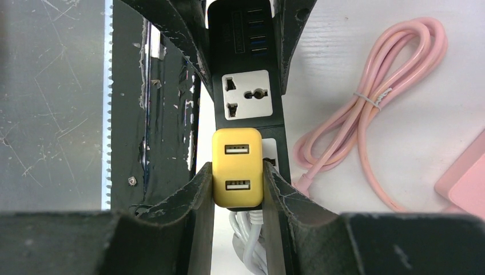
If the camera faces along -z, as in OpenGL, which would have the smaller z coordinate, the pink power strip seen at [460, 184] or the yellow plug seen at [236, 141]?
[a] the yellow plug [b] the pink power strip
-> b
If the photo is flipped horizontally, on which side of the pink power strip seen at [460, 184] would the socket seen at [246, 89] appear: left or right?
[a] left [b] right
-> b
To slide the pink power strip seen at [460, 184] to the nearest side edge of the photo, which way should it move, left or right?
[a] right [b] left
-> a
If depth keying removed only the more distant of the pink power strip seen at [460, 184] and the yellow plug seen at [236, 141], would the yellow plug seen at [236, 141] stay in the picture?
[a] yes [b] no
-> a
